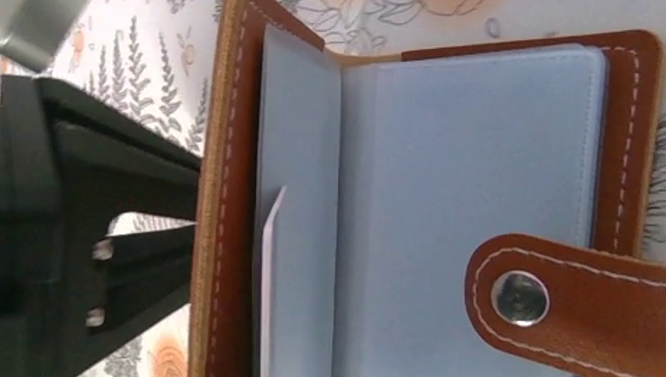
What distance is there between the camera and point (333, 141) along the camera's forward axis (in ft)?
0.467

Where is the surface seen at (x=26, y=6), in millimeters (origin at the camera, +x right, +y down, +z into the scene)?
(-56, -33, 109)

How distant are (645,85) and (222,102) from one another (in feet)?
0.244

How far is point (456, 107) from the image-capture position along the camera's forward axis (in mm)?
133

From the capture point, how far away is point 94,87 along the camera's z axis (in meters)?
0.317

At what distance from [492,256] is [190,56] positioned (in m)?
0.161

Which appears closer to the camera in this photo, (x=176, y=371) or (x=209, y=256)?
(x=209, y=256)

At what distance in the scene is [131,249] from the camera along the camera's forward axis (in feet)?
0.574

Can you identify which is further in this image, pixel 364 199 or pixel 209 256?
pixel 364 199

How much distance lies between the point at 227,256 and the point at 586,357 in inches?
2.50

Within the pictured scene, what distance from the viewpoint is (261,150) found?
0.339ft

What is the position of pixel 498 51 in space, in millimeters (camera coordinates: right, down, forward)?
(35, -29, 139)

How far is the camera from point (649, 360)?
0.342 ft

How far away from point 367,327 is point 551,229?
49mm

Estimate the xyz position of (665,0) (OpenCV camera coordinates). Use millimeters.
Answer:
(57, -33, 115)

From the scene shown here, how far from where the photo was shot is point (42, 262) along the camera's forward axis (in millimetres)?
116

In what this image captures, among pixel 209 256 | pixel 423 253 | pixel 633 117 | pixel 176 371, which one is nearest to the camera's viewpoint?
pixel 209 256

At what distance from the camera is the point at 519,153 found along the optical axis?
4.89 inches

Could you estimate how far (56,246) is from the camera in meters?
0.117

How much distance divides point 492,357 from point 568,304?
0.081 feet

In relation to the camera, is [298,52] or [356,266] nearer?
[298,52]

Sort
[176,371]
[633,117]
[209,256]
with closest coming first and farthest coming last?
[209,256] → [633,117] → [176,371]

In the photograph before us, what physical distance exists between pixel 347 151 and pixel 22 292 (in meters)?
0.079
